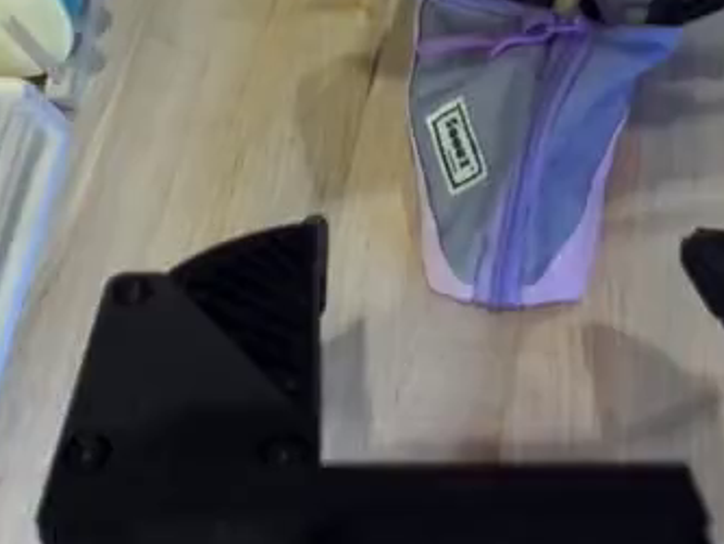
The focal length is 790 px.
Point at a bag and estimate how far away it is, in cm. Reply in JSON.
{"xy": [525, 70], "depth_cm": 31.8}
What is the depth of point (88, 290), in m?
0.40
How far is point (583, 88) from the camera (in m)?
0.31
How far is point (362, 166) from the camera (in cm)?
40.1
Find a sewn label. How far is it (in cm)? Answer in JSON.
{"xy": [448, 122], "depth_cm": 34.7}
